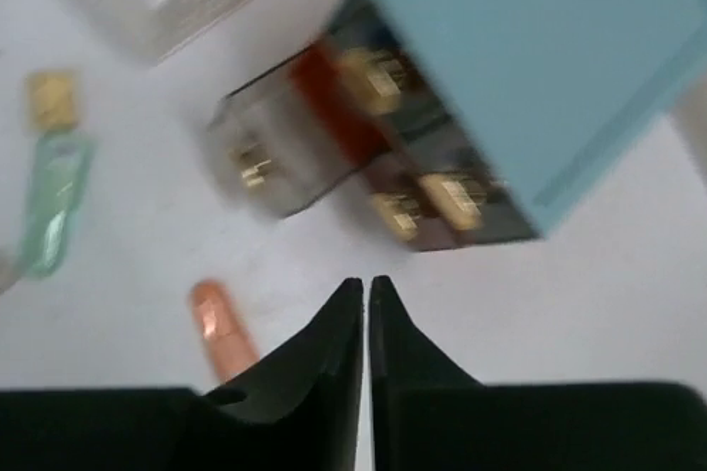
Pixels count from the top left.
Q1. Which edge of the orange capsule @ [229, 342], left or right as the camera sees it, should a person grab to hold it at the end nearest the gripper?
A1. right

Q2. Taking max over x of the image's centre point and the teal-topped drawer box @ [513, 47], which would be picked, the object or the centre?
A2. the object

